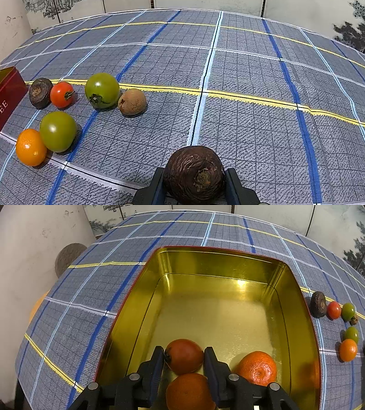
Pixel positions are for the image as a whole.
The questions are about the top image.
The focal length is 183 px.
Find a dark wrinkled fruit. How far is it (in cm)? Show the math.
Position in the image: (194, 176)
Edges: (172, 153), (216, 197)
Size in pixels = sqrt((216 - 172)**2 + (197 - 153)**2) = 62 px
Physical size ~ 3.8 cm
Depth = focal length * physical size / size in pixels = 183 * 3.8 / 62 = 11.2 cm
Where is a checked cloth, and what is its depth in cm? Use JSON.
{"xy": [256, 115], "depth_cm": 16.6}
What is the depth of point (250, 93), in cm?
18.7
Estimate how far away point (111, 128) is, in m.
0.156
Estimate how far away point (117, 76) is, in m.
0.208
